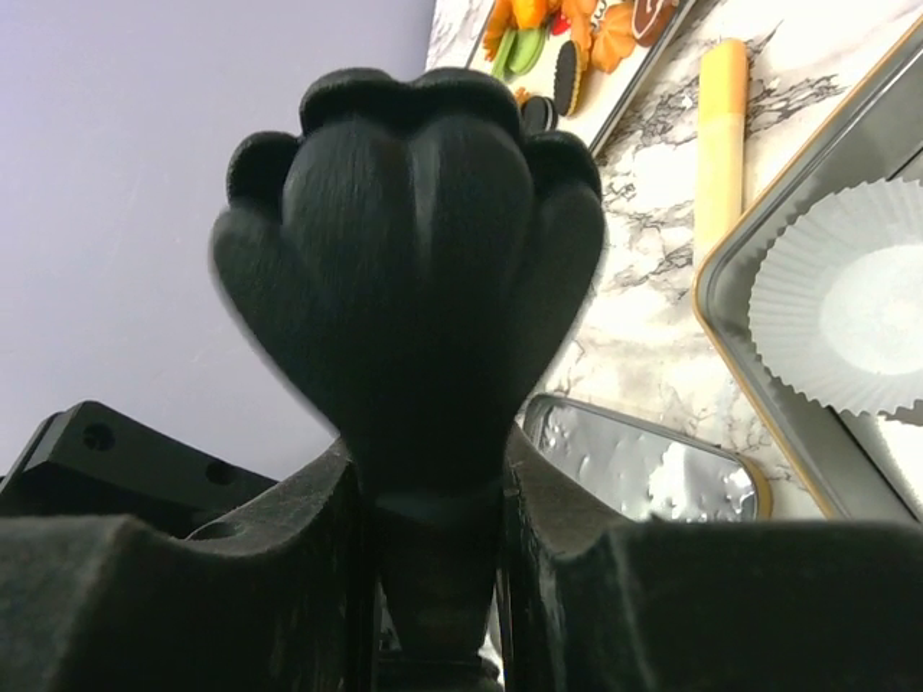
If the pale wooden stick at column 718, row 130 switched sides relative to the gripper, would it end up on the camera's right? no
Does the pale wooden stick at column 718, row 130 lie within pixel columns width / 2 to width? yes
Suppose a robot drags the shiny silver lid at column 649, row 462 a little to the left. Relative to the image, is that toward the centre or away from the centre? toward the centre
